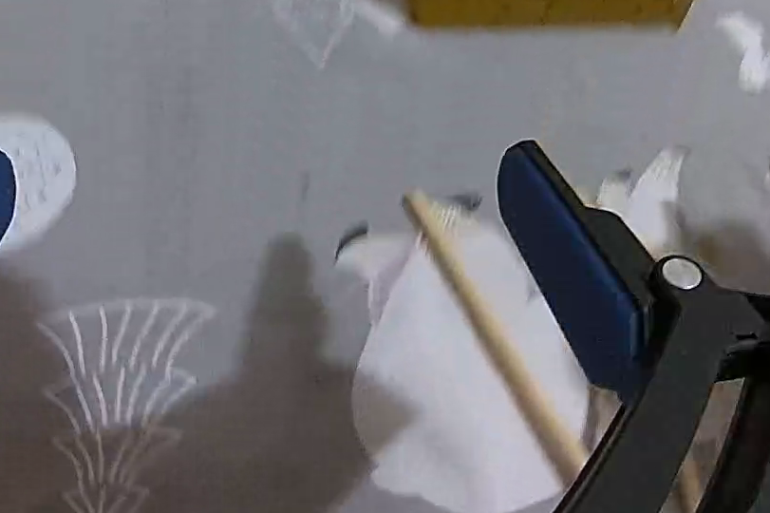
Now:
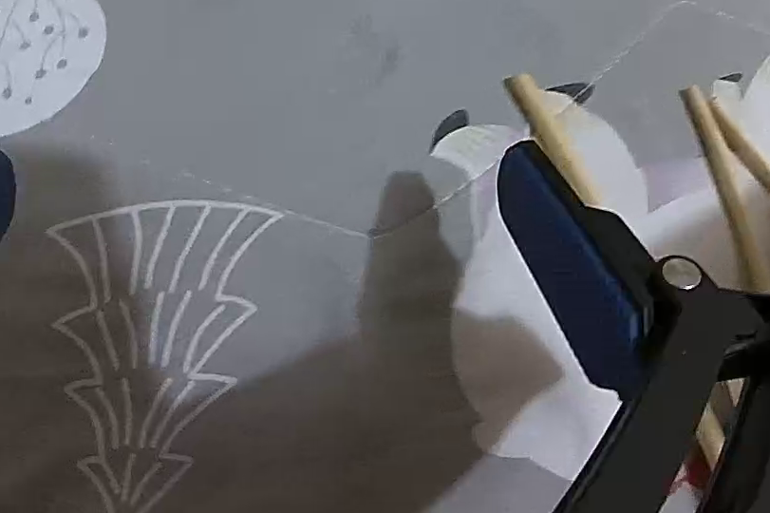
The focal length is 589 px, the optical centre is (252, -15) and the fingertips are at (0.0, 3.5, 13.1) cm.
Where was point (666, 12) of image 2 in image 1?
[556, 124]
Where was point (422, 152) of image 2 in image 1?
[329, 257]
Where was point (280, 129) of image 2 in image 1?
[214, 244]
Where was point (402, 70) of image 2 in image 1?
[315, 192]
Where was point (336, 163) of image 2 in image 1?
[259, 269]
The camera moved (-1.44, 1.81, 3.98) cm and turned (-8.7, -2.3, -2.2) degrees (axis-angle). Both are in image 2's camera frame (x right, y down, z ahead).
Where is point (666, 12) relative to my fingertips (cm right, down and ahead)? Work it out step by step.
Match in image 1: (556, 124)
Lens distortion: too large to triangulate
Depth by eye ≈ 16.5 cm
Right of the camera ≈ 14.2 cm
Down from the camera ≈ 0.9 cm
Offset = (right, down, depth) - fingertips = (14.2, 0.9, 16.5) - (0.0, 3.5, 13.1) = (14.2, -2.6, 3.4) cm
Between the fingers? no
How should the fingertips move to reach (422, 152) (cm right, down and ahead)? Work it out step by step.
Match in image 1: (329, 257)
Lens distortion: significant, but it mostly cancels in the depth
Without the rotation = (329, 257) rotated by (8.7, 2.3, 2.2) degrees = (340, 159)
Shift in x = 340 - 422 = -82 px
Pixels from centre = 340 - 252 = 88 px
Depth = (focal length × move right - pixels from centre × move ahead) / shift = (589 × (-1.44) - 88 × 3.98) / (-82) = (-848.16 - 350.24) / (-82) = -1198.4 / (-82) = 14.6 cm
Right of the camera ≈ 4.5 cm
Down from the camera ≈ 4.4 cm
Offset = (right, down, depth) - fingertips = (4.5, 4.4, 14.6) - (0.0, 3.5, 13.1) = (4.5, 0.9, 1.5) cm
Between the fingers? maybe
